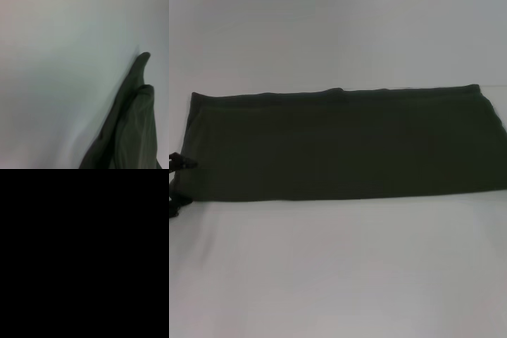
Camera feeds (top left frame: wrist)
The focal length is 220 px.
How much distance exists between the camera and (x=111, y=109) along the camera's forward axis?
24.2 cm

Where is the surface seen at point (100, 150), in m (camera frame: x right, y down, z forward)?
(0.016, 0.065, 0.217)

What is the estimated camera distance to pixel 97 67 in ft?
0.69

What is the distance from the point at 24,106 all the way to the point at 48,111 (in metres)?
0.02

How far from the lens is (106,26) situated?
224mm

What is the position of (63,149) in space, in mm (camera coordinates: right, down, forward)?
(-15, 47, 157)

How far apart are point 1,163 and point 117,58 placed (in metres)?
0.19

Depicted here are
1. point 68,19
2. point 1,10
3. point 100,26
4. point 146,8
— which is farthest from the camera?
point 146,8

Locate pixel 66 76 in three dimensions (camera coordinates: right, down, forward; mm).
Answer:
(-13, -6, 159)

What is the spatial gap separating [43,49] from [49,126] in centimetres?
5.0

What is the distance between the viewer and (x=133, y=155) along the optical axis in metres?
0.23

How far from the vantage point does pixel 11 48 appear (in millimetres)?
112

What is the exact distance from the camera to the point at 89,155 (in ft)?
0.64

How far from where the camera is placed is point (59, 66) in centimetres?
15.1

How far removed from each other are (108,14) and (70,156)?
14.9cm

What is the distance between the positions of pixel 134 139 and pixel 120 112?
35 mm

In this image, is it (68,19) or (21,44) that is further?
(68,19)

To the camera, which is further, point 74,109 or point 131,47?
point 131,47

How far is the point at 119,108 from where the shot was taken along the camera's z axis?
10.00 inches

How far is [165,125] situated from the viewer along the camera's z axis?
567 millimetres

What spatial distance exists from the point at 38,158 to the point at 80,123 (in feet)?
0.18

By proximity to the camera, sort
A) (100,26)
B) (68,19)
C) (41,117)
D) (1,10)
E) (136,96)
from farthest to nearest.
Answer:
(136,96) → (100,26) → (68,19) → (41,117) → (1,10)

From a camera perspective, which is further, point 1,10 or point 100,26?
point 100,26
